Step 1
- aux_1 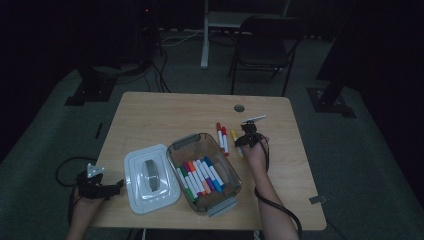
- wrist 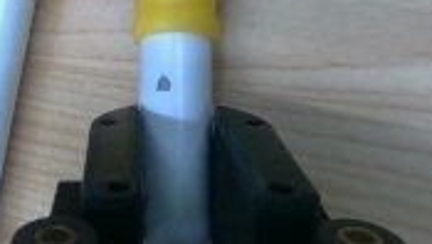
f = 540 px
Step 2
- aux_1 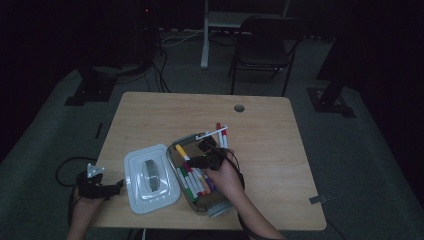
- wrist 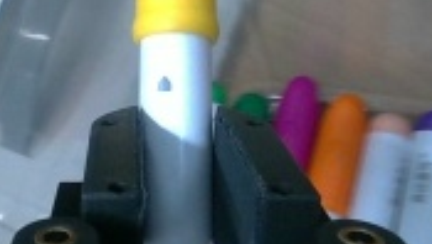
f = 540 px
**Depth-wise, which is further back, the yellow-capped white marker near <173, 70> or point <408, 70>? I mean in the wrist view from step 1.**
Measured from the camera, the farther of the yellow-capped white marker near <173, 70> and point <408, 70> is point <408, 70>.

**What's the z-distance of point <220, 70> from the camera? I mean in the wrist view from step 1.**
The depth at point <220, 70> is 121 mm.

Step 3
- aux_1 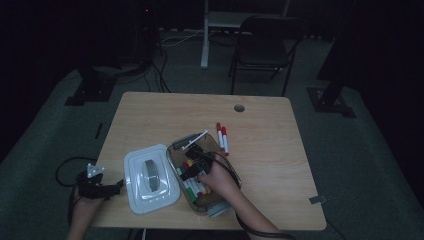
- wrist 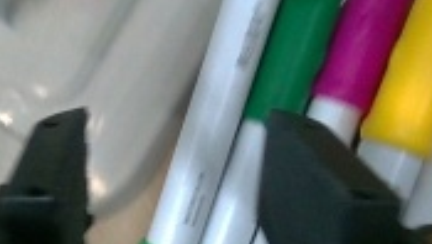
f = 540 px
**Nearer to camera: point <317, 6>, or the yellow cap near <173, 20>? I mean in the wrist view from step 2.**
In the comparison between point <317, 6> and the yellow cap near <173, 20>, the closer to the camera is the yellow cap near <173, 20>.

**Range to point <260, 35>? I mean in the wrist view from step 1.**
The estimated depth of point <260, 35> from the camera is 121 mm.

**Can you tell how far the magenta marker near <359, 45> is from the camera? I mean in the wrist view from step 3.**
The photo places the magenta marker near <359, 45> at a depth of 158 mm.

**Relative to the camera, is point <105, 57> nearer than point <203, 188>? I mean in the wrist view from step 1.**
nope

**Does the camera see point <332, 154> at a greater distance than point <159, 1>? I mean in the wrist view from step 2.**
yep

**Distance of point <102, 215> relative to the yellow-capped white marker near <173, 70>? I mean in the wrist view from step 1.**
The yellow-capped white marker near <173, 70> and point <102, 215> are 32 mm apart.

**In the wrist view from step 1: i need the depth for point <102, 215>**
The distance from the camera to point <102, 215> is 71 mm.

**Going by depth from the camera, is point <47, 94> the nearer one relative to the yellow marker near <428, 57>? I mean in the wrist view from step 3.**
nope

